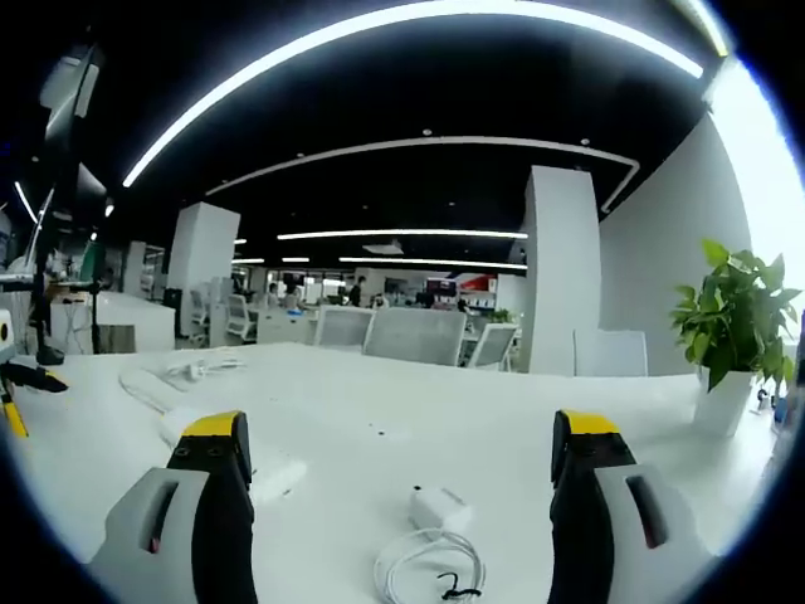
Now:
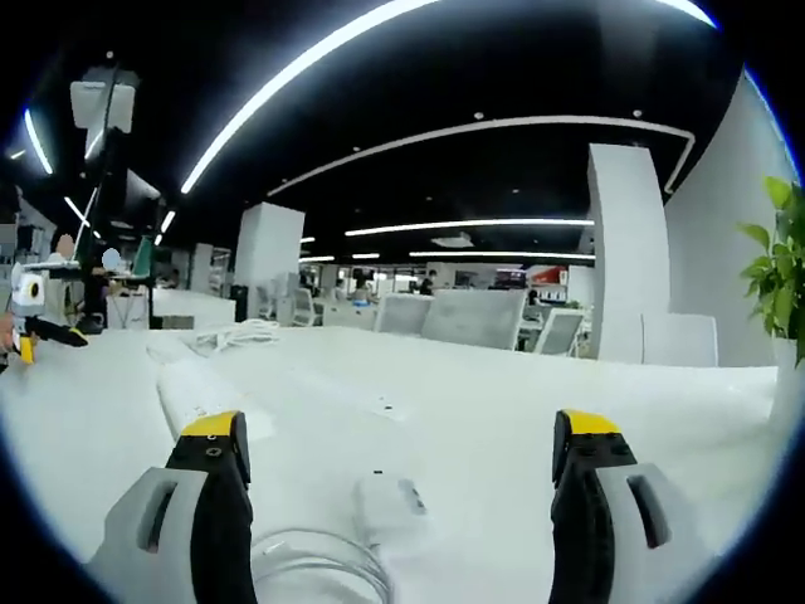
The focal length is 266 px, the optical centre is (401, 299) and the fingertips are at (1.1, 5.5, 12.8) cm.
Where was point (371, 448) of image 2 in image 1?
[389, 468]
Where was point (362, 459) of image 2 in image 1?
[388, 477]
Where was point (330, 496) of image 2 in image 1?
[381, 509]
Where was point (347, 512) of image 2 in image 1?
[403, 517]
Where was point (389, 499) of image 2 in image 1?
[443, 500]
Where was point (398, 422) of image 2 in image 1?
[397, 443]
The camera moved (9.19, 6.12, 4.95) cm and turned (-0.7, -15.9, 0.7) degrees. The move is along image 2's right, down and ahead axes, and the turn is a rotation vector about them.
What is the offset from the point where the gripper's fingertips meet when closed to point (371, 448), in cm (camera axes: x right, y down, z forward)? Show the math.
Match in image 1: (389, 468)
Lens distortion: noticeable, but triangulation still works here
Without the rotation = (389, 468) rotated by (0.7, 15.9, -0.7) degrees = (466, 468)
Disparity in x = 466 - 371 = 95 px
Pixels from centre = 466 - 401 = 65 px
Depth = (focal length · move right - pixels from centre · move ahead) / disparity = (266 · 9.19 - 65 · 4.95) / 95 = (2444.54 - 321.75) / 95 = 2122.79 / 95 = 22.3 cm
Right of the camera ≈ -2.8 cm
Down from the camera ≈ 14.2 cm
Offset = (right, down, depth) - fingertips = (-2.8, 14.2, 22.3) - (1.1, 5.5, 12.8) = (-3.9, 8.7, 9.5) cm
Would the fingertips close on that exact spot? no
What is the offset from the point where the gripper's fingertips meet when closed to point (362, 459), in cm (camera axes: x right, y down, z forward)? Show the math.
Match in image 1: (388, 477)
Lens distortion: noticeable, but triangulation still works here
Without the rotation = (388, 477) rotated by (0.7, 15.9, -0.7) degrees = (465, 477)
Disparity in x = 465 - 362 = 103 px
Pixels from centre = 465 - 401 = 64 px
Depth = (focal length · move right - pixels from centre · move ahead) / disparity = (266 · 9.19 - 64 · 4.95) / 103 = (2444.54 - 316.8) / 103 = 2127.74 / 103 = 20.7 cm
Right of the camera ≈ -3.5 cm
Down from the camera ≈ 14.5 cm
Offset = (right, down, depth) - fingertips = (-3.5, 14.5, 20.7) - (1.1, 5.5, 12.8) = (-4.6, 9.0, 7.9) cm
Would the fingertips close on that exact spot? no
